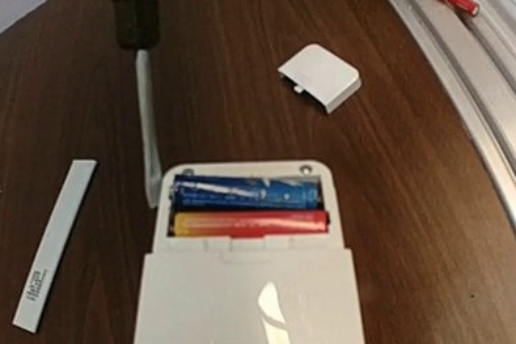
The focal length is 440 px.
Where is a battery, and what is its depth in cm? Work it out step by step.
Pixel: (195, 191)
Edges: (172, 193), (320, 193)
Size in the image = 320 - 172 = 148 px
Physical size ≈ 4.3 cm
Distance from the camera = focal length × physical size / size in the image = 440 × 4.3 / 148 = 12.8 cm
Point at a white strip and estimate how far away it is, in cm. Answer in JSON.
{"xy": [41, 276], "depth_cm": 32.5}
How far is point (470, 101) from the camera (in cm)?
25.5
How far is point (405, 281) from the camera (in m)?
0.23
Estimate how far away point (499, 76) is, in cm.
25.1
